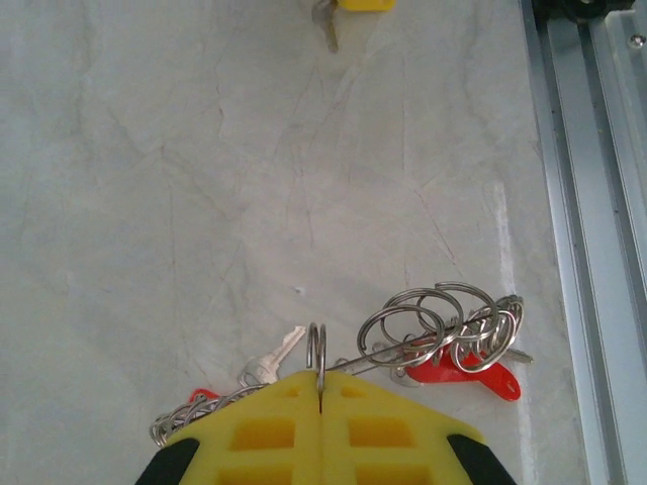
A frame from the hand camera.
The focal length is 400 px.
Operator: Without moving the gripper, would the red tag at pixel x=468, y=380 need to be moved left to get in line with it? Return a boolean.
Robot: true
Operator: Which side of the image would the red tag at pixel x=468, y=380 move toward on its way to the silver key at pixel x=271, y=360, the left or the right?
Robot: left
Operator: Say the robot moves its gripper 18 centimetres forward in the direction it's pointing. Would the fingertips end up short of where they'd be level with the silver key at pixel x=271, y=360? Return a boolean.
Robot: false
